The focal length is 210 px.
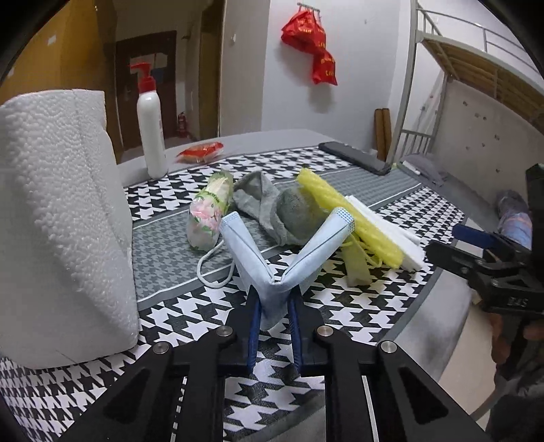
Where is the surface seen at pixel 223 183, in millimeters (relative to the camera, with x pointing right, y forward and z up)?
(-53, 213, 57)

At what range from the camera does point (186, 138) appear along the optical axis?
9.889 feet

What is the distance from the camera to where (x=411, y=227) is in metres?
0.244

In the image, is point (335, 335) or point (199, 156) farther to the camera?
point (199, 156)

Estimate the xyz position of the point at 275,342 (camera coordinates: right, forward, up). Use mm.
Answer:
(2, 132, -73)

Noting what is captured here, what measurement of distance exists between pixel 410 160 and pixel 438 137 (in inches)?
31.01

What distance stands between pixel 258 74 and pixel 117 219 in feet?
4.634

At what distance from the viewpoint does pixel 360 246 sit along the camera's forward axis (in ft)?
0.508

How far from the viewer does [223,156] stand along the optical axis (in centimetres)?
37.4

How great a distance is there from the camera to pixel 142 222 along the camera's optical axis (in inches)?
8.55

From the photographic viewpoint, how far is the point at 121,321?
0.096m

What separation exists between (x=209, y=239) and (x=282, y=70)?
141.9cm

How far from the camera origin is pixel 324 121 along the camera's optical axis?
4.989 feet

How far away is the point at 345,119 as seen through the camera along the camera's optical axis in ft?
5.304

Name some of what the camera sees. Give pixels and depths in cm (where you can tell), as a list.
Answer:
- white pump bottle (151, 125): 24.3 cm
- white paper towel roll (57, 217)
- light blue face mask (316, 255): 11.3 cm
- red packet (200, 153): 33.7 cm
- floral plastic packet (207, 214): 18.0 cm
- yellow foam net (371, 237)

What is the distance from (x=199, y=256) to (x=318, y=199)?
0.387 feet

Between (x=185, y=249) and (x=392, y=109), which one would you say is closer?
(x=185, y=249)

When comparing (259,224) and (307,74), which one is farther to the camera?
(307,74)
